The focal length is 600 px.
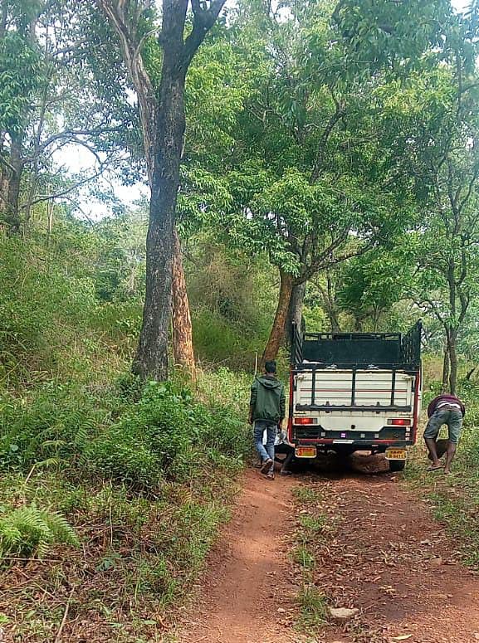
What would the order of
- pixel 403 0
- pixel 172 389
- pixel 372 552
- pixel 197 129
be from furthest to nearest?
pixel 197 129 → pixel 172 389 → pixel 403 0 → pixel 372 552

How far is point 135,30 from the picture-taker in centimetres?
1159

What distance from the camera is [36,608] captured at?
3.79m

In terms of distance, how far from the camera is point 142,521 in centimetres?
531

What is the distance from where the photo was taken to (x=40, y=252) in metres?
12.3

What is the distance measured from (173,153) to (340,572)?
641cm

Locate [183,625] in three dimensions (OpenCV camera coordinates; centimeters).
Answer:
(-38, 209, 411)

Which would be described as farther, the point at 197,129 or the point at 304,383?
the point at 197,129

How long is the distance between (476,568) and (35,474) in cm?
417

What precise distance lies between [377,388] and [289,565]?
4.28 meters

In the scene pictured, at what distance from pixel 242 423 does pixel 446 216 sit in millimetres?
8451

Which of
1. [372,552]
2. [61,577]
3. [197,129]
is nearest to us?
[61,577]

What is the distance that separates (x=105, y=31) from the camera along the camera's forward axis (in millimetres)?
13797

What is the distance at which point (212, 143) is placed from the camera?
15688 mm

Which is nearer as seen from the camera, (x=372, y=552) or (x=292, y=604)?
(x=292, y=604)

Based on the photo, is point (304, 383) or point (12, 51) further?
point (12, 51)

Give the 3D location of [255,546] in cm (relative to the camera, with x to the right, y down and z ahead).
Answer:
(16, 224, 595)

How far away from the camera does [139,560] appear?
466 cm

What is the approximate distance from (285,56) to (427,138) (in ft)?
16.0

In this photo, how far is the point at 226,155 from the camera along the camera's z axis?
16.5m

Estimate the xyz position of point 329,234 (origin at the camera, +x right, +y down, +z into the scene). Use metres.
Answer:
(2.53, -2.46, 16.88)

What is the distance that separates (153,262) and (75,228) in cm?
953

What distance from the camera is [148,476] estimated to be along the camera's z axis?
6203 millimetres
